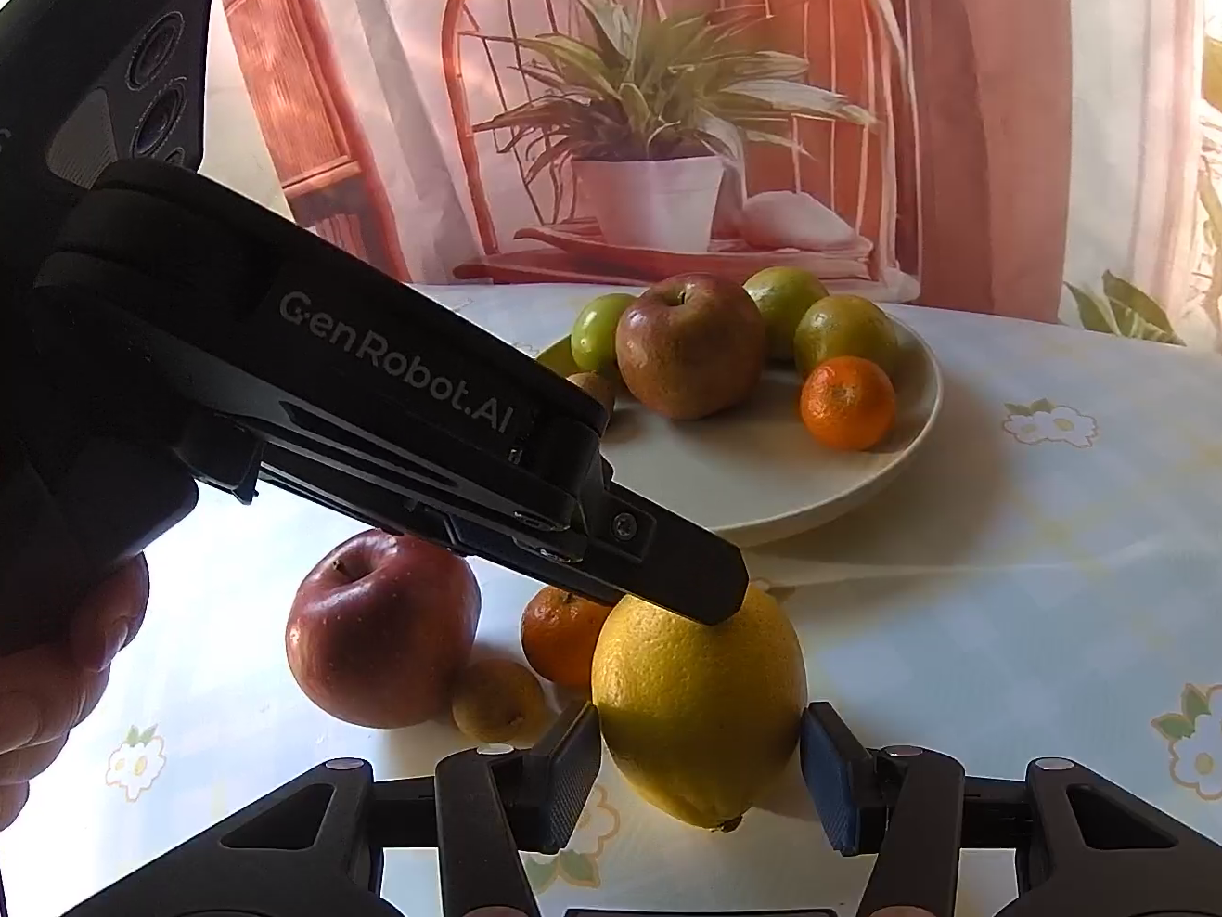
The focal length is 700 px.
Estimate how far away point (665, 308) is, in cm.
27.3
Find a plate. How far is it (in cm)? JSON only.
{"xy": [744, 473], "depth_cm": 27.5}
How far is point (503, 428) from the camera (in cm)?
8.4
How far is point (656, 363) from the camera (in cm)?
27.2
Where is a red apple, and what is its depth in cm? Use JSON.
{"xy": [379, 637], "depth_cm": 18.0}
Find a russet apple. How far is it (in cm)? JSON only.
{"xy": [693, 339], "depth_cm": 26.6}
